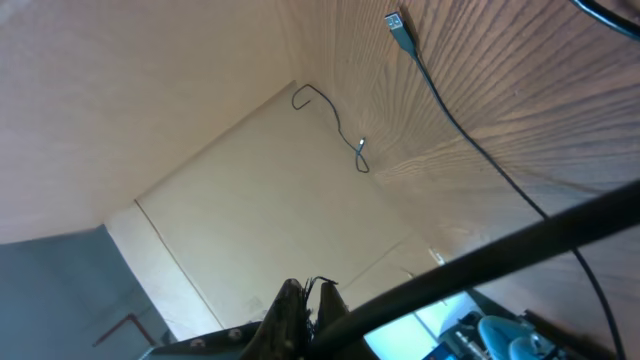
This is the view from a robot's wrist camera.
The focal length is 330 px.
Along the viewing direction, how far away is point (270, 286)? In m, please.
1.022 m.
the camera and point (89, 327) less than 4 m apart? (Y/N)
Y.
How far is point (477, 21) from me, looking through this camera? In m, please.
0.220 m.
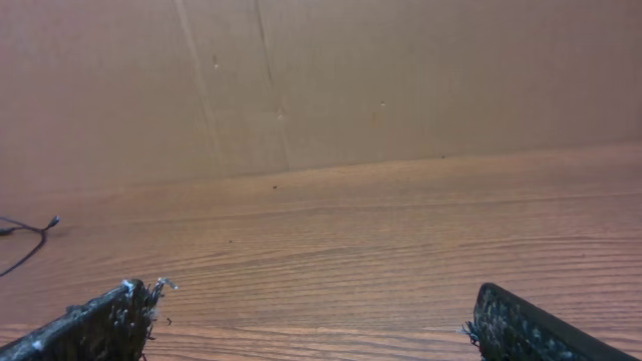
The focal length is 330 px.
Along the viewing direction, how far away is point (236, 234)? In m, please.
0.475 m.
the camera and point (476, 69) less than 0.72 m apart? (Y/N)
Y.
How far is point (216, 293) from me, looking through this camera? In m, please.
0.370 m.
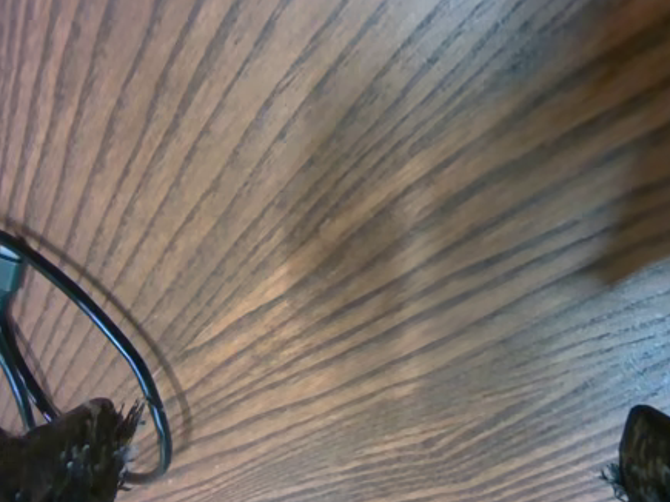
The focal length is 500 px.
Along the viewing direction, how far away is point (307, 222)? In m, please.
0.139 m.
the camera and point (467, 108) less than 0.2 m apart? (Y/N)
Y.
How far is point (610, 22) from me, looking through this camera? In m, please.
0.086 m.
